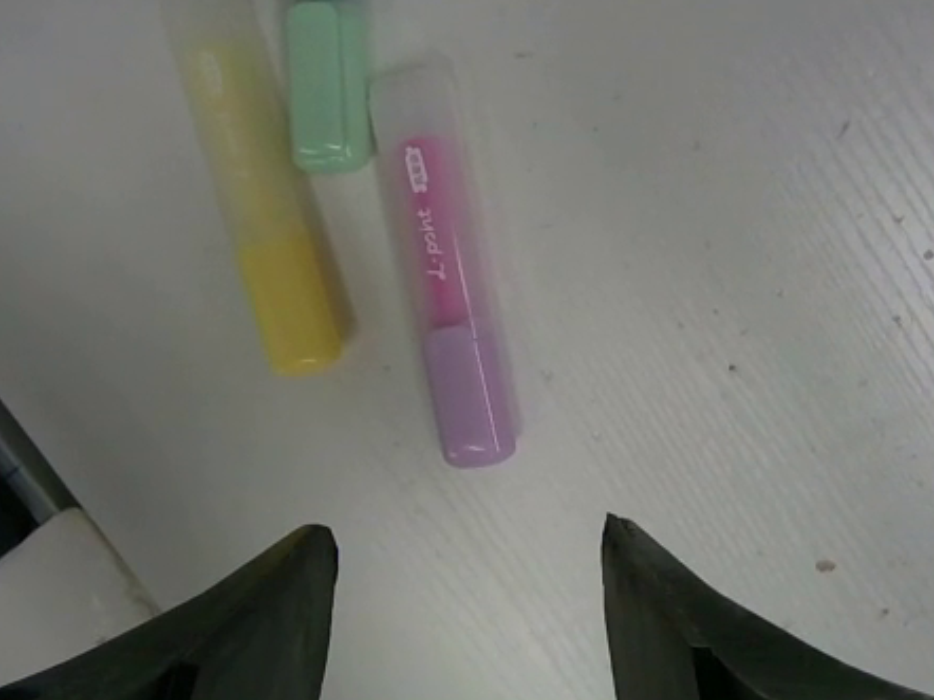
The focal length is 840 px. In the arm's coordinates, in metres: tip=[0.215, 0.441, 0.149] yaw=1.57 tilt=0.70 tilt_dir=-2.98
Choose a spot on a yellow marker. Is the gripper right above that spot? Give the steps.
Yellow marker: pixel (208, 9)
Going straight down, the gripper lands at: (533, 423)
Error right in the image ≈ -0.097 m
Error up in the image ≈ 0.126 m
Image right, in the arm's axes = (cos(yaw), sin(yaw)) = (cos(1.57), sin(1.57)) = (0.001, 1.000)
Image up, in the arm's axes = (-sin(yaw), cos(yaw)) = (-1.000, 0.001)
Move = error right × image right + error up × image up = -0.097 × (0.001, 1.000) + 0.126 × (-1.000, 0.001) = (-0.126, -0.097) m
New position = tip + move = (0.215, 0.441) + (-0.126, -0.097) = (0.089, 0.344) m
Distance to move = √((-0.126)² + (-0.097)²) = 0.159 m
Lined up (within 0.02 m)? 0.159 ≥ 0.02, so no
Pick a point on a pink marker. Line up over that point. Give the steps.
Pink marker: pixel (415, 121)
Going straight down, the gripper lands at: (533, 423)
Error right in the image ≈ -0.033 m
Error up in the image ≈ 0.090 m
Image right, in the arm's axes = (cos(yaw), sin(yaw)) = (cos(1.57), sin(1.57)) = (0.001, 1.000)
Image up, in the arm's axes = (-sin(yaw), cos(yaw)) = (-1.000, 0.001)
Move = error right × image right + error up × image up = -0.033 × (0.001, 1.000) + 0.090 × (-1.000, 0.001) = (-0.090, -0.033) m
New position = tip + move = (0.215, 0.441) + (-0.090, -0.033) = (0.125, 0.408) m
Distance to move = √((-0.090)² + (-0.033)²) = 0.096 m
Lined up already (within 0.02 m)? 0.096 ≥ 0.02, so no
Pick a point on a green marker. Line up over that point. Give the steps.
Green marker: pixel (326, 26)
Going straight down, the gripper lands at: (533, 423)
Error right in the image ≈ -0.055 m
Error up in the image ≈ 0.115 m
Image right, in the arm's axes = (cos(yaw), sin(yaw)) = (cos(1.57), sin(1.57)) = (0.001, 1.000)
Image up, in the arm's axes = (-sin(yaw), cos(yaw)) = (-1.000, 0.001)
Move = error right × image right + error up × image up = -0.055 × (0.001, 1.000) + 0.115 × (-1.000, 0.001) = (-0.115, -0.055) m
New position = tip + move = (0.215, 0.441) + (-0.115, -0.055) = (0.100, 0.386) m
Distance to move = √((-0.115)² + (-0.055)²) = 0.127 m
Lined up already (within 0.02 m)? 0.127 ≥ 0.02, so no
